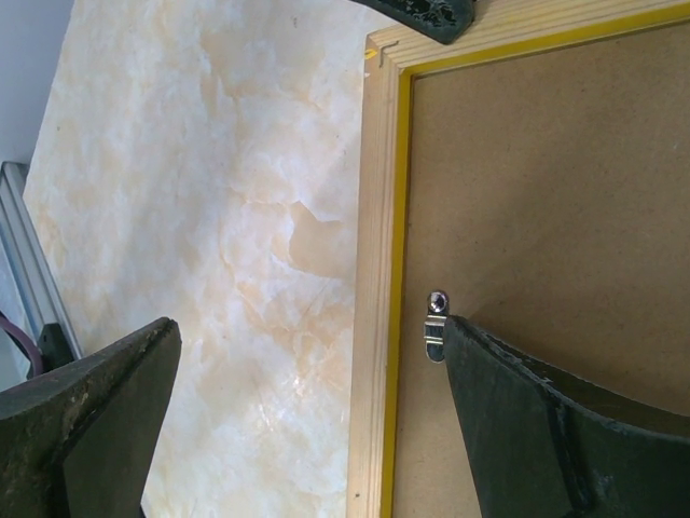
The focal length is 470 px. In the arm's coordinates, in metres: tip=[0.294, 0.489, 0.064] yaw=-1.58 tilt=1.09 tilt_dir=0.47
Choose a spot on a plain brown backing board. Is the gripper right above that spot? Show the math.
Plain brown backing board: at (594, 220)
Going straight down, the gripper lands at: (369, 320)
Gap right in the image ≈ 0.075 m
Gap up in the image ≈ 0.031 m
Image right, in the arm's axes = (cos(yaw), sin(yaw)) = (cos(-1.58), sin(-1.58)) = (-0.009, -1.000)
Image up, in the arm's axes = (-sin(yaw), cos(yaw)) = (1.000, -0.009)
Move = gap right × image right + gap up × image up = 0.075 × (-0.009, -1.000) + 0.031 × (1.000, -0.009) = (0.030, -0.075) m
Target = tip + move = (0.294, 0.489) + (0.030, -0.075) = (0.324, 0.414) m
Distance to move = √(0.030² + (-0.075)²) = 0.081 m
Lined up (within 0.02 m)? 0.081 ≥ 0.02, so no
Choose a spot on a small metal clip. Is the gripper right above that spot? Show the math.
Small metal clip: at (439, 302)
Going straight down, the gripper lands at: (369, 320)
Gap right in the image ≈ 0.028 m
Gap up in the image ≈ 0.007 m
Image right, in the arm's axes = (cos(yaw), sin(yaw)) = (cos(-1.58), sin(-1.58)) = (-0.009, -1.000)
Image up, in the arm's axes = (-sin(yaw), cos(yaw)) = (1.000, -0.009)
Move = gap right × image right + gap up × image up = 0.028 × (-0.009, -1.000) + 0.007 × (1.000, -0.009) = (0.007, -0.028) m
Target = tip + move = (0.294, 0.489) + (0.007, -0.028) = (0.301, 0.461) m
Distance to move = √(0.007² + (-0.028)²) = 0.029 m
Lined up (within 0.02 m)? 0.029 ≥ 0.02, so no
